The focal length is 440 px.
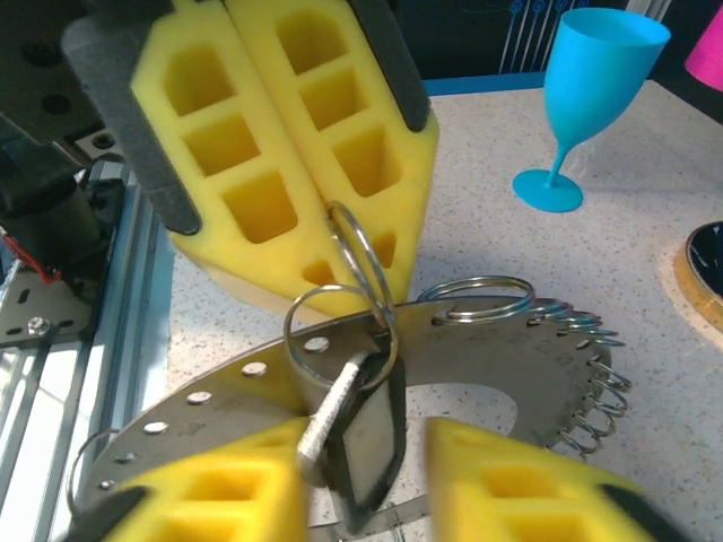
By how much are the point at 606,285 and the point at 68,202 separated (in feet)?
1.465

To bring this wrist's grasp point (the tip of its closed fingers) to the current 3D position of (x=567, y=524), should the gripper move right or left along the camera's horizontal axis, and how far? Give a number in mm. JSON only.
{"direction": "right", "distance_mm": 26}

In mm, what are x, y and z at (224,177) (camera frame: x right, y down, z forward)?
(-23, -16, 73)

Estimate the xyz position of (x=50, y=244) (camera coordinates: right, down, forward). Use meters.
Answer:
(-0.245, -0.024, 0.342)

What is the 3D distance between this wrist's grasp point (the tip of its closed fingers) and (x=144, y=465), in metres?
0.051

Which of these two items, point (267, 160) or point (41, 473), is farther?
point (41, 473)

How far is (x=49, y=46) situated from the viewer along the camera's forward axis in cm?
8.5

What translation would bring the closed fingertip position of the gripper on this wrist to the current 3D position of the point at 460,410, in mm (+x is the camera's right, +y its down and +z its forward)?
(65, 58, 209)

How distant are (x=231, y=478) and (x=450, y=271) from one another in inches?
13.28

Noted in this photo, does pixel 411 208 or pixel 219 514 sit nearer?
pixel 219 514

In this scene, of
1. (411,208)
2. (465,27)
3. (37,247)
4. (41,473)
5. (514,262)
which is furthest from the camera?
(465,27)

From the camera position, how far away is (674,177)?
1.660ft

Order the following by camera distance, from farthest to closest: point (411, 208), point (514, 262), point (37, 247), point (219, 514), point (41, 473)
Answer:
1. point (514, 262)
2. point (37, 247)
3. point (41, 473)
4. point (411, 208)
5. point (219, 514)

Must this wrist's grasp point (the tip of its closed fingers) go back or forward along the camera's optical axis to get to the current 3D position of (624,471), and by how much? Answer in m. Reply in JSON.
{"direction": "forward", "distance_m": 0.184}

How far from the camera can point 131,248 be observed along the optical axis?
40.8cm

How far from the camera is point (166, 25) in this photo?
7.1 centimetres

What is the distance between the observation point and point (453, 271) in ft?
1.288

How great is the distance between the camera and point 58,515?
251 mm

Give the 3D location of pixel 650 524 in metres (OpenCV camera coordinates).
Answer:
(0.036, 0.031, 0.054)

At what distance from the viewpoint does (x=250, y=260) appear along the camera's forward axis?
74 millimetres

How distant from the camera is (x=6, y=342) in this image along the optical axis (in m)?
0.318

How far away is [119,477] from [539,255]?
38.6 centimetres

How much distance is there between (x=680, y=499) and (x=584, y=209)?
0.932 ft

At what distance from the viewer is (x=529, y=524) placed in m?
0.058

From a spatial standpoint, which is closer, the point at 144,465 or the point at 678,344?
the point at 144,465

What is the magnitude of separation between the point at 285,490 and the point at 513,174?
0.494m

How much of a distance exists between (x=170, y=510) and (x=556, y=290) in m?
0.376
